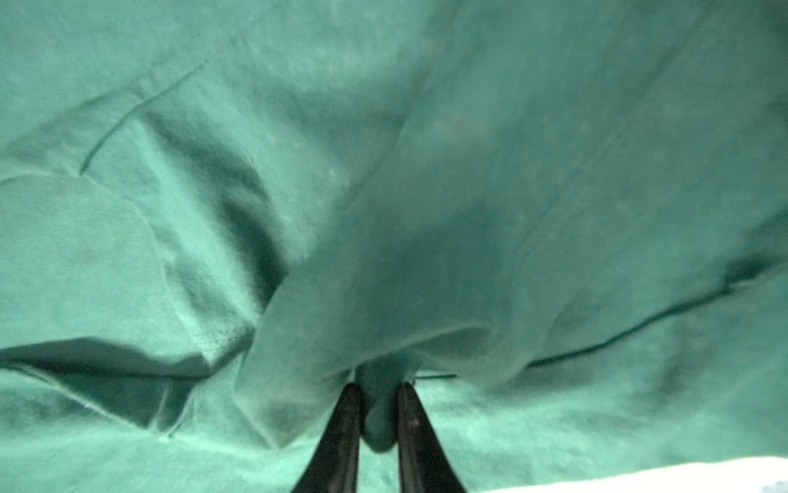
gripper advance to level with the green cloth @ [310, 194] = 34 millimeters
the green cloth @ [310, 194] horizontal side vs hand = Left
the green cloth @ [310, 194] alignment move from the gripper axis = 24 millimeters to the left, 57 millimeters up
